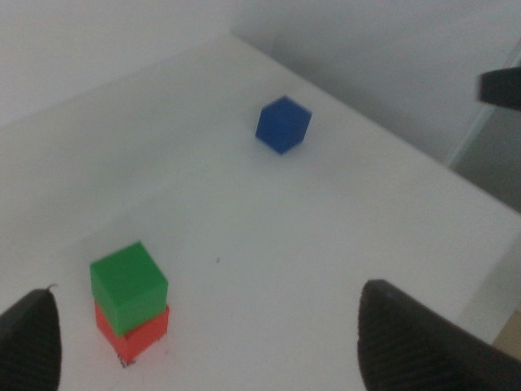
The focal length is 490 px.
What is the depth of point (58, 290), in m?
0.531
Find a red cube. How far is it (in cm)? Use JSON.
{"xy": [130, 343], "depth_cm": 45.8}
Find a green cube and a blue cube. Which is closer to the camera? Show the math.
Green cube: at (128, 280), depth ≈ 42.5 cm
Blue cube: at (284, 117), depth ≈ 65.8 cm
Compare the depths: 42.5 < 65.8
Closer to the camera: green cube
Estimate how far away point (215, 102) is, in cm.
77.2
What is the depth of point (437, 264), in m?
0.597
